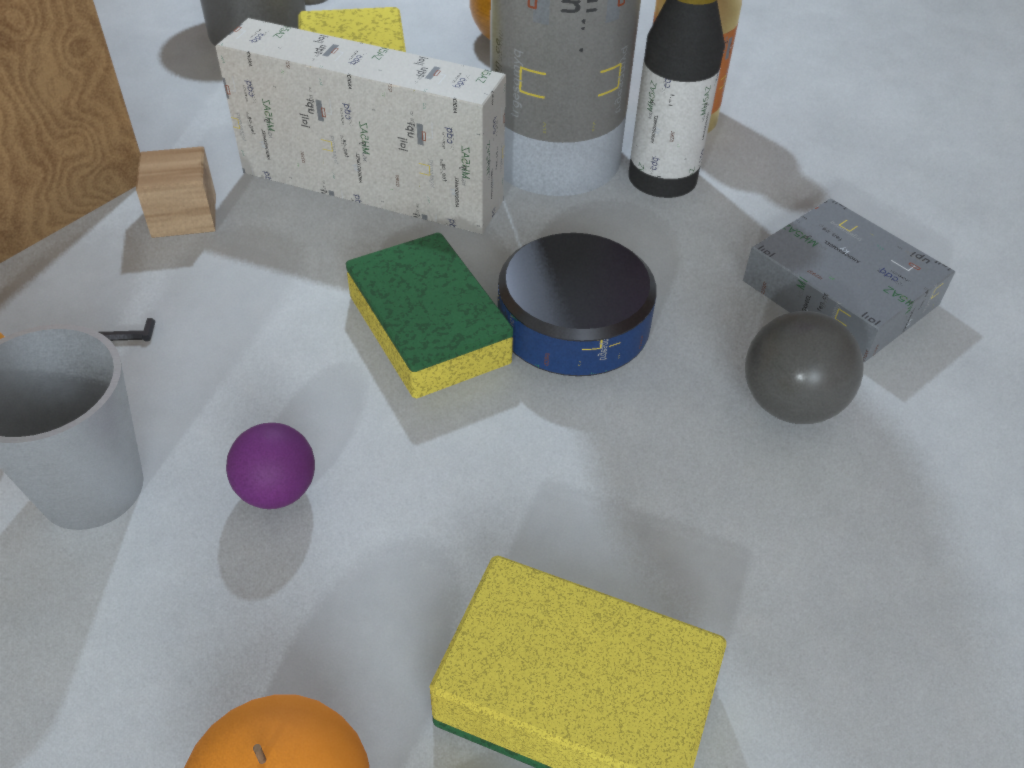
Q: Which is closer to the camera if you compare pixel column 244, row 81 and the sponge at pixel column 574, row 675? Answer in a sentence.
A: The sponge at pixel column 574, row 675 sits closer.
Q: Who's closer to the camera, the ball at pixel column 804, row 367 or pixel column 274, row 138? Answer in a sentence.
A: The ball at pixel column 804, row 367 sits closer.
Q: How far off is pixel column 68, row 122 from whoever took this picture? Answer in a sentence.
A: I'd say 55.4cm.
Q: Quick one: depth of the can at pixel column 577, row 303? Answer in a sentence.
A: The depth is 49.8cm.
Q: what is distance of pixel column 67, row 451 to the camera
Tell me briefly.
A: Estimated at 39.1cm.
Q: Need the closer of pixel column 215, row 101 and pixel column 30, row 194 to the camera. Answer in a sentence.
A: Pretty sure it's pixel column 30, row 194.
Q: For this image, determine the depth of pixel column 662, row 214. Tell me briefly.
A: Around 60.7cm.
